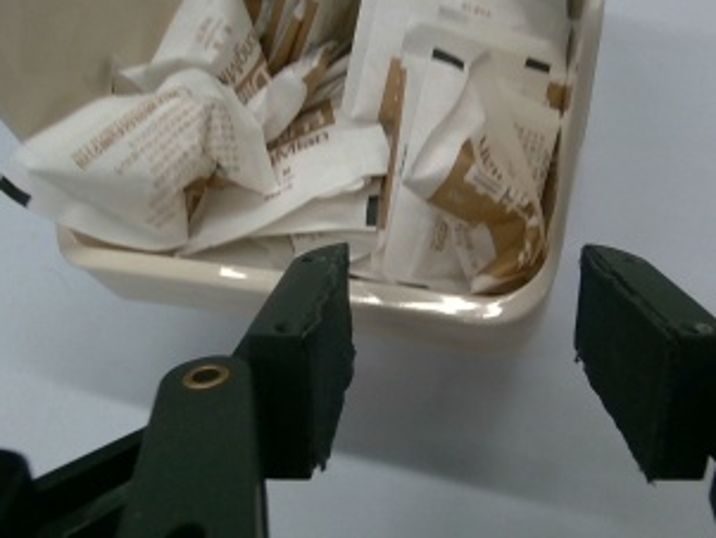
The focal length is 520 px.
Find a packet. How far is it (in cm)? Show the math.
Pixel: (103, 174)
Opposite edges: (56, 220), (244, 109)
Size in the image = √((244 - 56)² + (220 - 109)²) = 218 px
True size ≈ 5.2 cm
Distance = focal length · true size / size in the image = 520 · 5.2 / 218 = 12.4 cm
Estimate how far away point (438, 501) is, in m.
0.138
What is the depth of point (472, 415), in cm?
15.2
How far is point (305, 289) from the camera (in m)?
0.082
